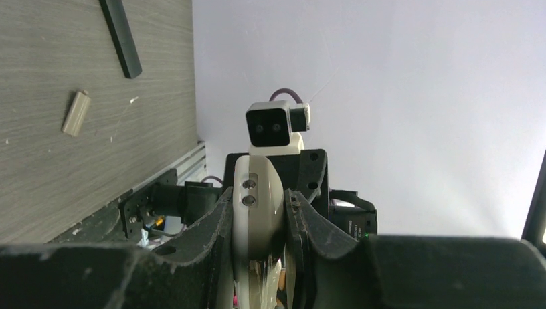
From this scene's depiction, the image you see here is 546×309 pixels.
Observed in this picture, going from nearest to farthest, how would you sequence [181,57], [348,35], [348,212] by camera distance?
[348,212]
[181,57]
[348,35]

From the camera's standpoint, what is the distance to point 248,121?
288 millimetres

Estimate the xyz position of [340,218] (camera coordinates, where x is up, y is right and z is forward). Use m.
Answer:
(-0.068, 0.072, 0.307)

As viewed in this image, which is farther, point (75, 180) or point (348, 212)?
point (75, 180)

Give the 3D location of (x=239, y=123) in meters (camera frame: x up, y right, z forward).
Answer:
(0.088, -0.096, 0.822)

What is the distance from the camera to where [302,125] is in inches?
11.42

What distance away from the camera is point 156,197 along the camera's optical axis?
555 mm

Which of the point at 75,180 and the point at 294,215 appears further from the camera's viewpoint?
the point at 75,180

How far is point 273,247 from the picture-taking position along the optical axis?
110 mm

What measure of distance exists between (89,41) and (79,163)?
16.7cm

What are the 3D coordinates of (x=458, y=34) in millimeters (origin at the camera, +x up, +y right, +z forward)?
(291, 449, 700)

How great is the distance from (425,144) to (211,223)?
0.819 m

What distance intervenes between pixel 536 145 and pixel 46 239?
105.1 cm

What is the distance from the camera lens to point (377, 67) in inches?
29.27

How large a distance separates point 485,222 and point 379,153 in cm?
37.2

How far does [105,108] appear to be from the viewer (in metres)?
0.428

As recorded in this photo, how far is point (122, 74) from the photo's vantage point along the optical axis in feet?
1.519

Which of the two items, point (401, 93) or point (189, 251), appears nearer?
point (189, 251)

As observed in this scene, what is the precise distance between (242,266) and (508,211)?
3.212ft

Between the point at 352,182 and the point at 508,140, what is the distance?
16.32 inches

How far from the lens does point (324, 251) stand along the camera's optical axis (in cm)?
6.6

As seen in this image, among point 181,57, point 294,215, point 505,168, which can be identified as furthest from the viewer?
point 505,168

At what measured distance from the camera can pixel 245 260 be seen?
108 mm
